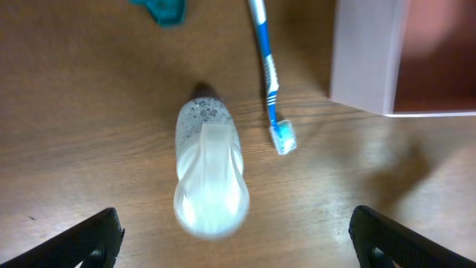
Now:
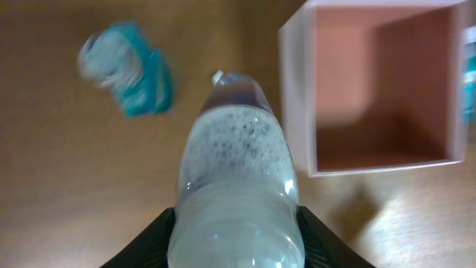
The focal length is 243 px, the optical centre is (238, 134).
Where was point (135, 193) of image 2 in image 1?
[136, 135]
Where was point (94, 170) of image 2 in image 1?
[82, 103]
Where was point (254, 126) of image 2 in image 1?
moved
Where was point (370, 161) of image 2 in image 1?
[453, 104]
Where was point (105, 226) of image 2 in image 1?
[100, 174]
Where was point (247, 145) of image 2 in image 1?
moved
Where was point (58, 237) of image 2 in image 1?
[43, 184]
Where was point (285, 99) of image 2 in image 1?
[341, 13]
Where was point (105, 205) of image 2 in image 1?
[98, 149]
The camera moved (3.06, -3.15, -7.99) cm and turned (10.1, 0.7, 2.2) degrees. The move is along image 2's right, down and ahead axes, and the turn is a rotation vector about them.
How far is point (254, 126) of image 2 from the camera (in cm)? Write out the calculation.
Match in image 1: it moved, so can't triangulate
Depth by eye ≈ 8.0 cm
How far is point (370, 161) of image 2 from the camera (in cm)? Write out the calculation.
Match in image 1: (453, 104)
Lens distortion: small
Corrected for the turn = (453, 104) rotated by (-10.1, -0.7, -2.2) degrees = (445, 139)
Disparity in x = 445 - 370 = 75 px
Pixels from centre = 445 - 238 = 207 px
Depth = (focal length * move right - pixels from centre * move ahead) / disparity = (243 * 3.06 - 207 * (-7.99)) / 75 = (743.58 - (-1653.93)) / 75 = 2397.51 / 75 = 32.0 cm
